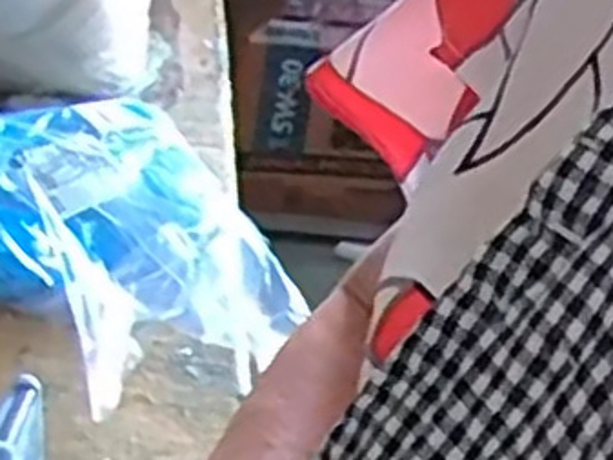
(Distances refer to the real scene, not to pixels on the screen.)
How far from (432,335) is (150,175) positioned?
24.55 inches

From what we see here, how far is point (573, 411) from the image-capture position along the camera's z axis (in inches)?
6.07

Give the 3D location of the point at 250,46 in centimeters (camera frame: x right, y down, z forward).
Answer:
(-9.7, -31.3, 198.9)

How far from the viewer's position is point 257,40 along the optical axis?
1.998m

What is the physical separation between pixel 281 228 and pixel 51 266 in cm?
148.7

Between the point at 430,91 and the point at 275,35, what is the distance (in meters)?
1.752

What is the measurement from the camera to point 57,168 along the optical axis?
2.601 feet

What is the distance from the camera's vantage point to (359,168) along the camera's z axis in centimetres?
229.0

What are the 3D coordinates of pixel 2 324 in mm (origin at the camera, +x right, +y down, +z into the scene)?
(-195, 61, 747)

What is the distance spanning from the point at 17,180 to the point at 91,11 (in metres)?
0.254

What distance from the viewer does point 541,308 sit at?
0.541ft

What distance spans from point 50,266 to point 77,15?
32.2cm

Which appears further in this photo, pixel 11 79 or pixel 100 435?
pixel 11 79

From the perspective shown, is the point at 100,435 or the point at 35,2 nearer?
the point at 100,435

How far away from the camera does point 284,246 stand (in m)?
2.222

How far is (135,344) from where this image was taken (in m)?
0.665

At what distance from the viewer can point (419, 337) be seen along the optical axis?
0.181 metres

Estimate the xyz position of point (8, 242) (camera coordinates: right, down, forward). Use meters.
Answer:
(-0.186, 0.008, 0.724)

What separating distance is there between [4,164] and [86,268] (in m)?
0.108

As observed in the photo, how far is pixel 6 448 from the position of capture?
0.539 m
